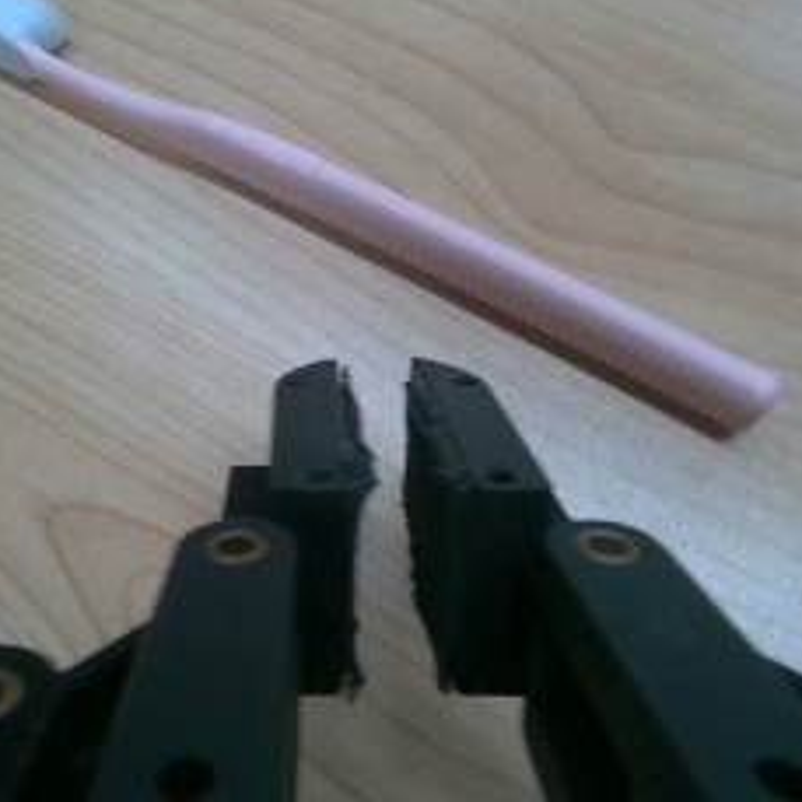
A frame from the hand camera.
Width of the pink toothbrush handle at pixel x=726, y=390 please. Report lengths in centimeters. Leave out the unit.
1.0
Need the pink toothbrush handle at pixel x=726, y=390's length. Report lengths in centimeters. Leave out the unit.
14.2
